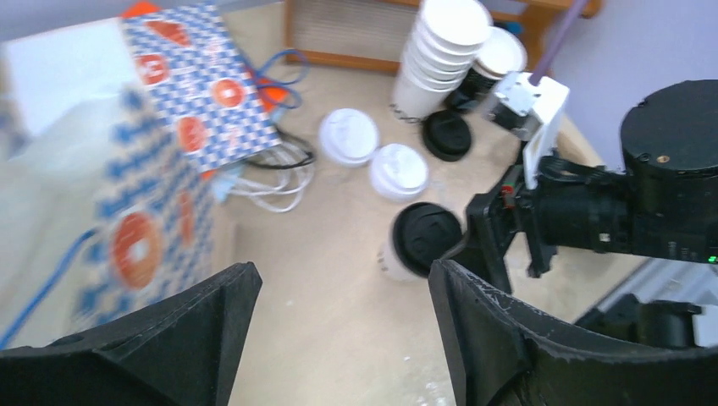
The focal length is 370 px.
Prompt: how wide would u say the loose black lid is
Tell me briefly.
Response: Approximately 79 millimeters.

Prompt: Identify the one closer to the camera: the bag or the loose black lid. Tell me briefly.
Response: I'd say the bag.

